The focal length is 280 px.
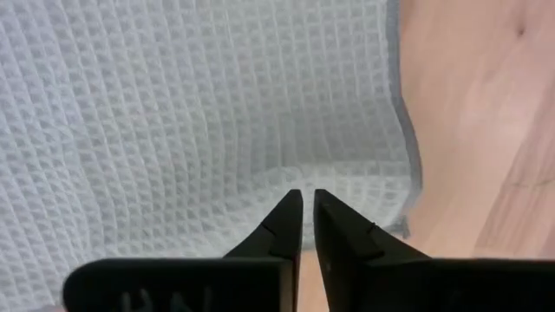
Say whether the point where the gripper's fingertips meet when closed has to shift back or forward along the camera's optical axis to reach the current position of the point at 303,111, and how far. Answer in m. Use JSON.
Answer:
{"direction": "forward", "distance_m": 0.041}

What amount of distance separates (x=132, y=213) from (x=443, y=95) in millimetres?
187

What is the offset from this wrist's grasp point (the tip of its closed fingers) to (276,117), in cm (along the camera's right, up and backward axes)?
(-1.2, 4.1, -4.0)

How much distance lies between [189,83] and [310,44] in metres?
0.065

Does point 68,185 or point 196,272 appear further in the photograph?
point 68,185

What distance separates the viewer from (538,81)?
0.530 ft

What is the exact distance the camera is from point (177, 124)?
145mm

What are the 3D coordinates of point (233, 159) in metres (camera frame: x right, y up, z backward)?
(-0.025, 0.000, -0.152)

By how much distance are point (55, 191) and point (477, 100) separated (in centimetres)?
24.0

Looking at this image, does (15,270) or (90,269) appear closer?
(90,269)

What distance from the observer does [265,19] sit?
0.138 meters

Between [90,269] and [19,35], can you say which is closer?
[90,269]

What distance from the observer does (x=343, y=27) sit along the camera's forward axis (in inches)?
5.70

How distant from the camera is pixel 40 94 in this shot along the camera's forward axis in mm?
135

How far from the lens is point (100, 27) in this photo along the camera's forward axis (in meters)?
0.130

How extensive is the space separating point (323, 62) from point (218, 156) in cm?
7.5

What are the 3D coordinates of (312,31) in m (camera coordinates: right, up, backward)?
(0.017, 0.065, -0.143)

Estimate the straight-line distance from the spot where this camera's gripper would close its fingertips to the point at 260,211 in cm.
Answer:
5.5

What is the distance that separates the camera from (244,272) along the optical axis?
0.034 meters

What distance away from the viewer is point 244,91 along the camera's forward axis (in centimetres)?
14.5

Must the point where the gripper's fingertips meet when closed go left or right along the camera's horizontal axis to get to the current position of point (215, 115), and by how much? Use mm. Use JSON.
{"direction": "left", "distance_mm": 43}

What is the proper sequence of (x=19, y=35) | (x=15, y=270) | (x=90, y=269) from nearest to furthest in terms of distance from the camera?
(x=90, y=269), (x=19, y=35), (x=15, y=270)

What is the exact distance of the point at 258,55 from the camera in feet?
0.465

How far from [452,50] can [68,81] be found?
20.0cm

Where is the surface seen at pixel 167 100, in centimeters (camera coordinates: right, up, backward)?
(-5.7, 3.0, -14.1)

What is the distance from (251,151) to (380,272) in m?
0.109

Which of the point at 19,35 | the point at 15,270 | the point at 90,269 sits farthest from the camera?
the point at 15,270
